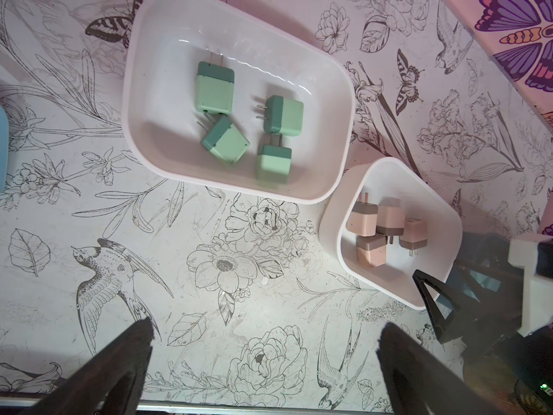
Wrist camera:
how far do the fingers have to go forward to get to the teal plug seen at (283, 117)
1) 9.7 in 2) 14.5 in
1
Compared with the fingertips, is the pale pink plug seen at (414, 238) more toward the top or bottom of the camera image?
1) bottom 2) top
2
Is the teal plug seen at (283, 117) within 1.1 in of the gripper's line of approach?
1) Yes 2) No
2
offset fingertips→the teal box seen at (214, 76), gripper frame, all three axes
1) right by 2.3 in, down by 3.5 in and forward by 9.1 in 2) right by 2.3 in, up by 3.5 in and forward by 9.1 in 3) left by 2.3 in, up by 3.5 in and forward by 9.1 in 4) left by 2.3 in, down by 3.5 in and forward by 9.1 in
3
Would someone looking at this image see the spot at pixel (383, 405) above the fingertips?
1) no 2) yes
1
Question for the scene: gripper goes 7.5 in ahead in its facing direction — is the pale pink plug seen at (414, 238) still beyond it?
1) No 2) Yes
2
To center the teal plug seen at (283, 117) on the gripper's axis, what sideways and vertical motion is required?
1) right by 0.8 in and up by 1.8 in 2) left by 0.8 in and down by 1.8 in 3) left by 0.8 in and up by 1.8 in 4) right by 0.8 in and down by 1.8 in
1
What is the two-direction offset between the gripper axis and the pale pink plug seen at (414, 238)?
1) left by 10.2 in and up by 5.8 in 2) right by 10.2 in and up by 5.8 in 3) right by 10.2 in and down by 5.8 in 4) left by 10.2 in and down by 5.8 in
3
